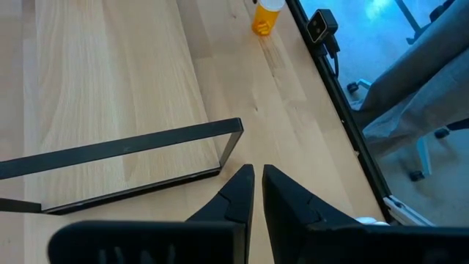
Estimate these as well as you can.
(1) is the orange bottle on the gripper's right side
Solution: yes
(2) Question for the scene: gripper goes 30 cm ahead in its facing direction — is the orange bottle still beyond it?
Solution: yes
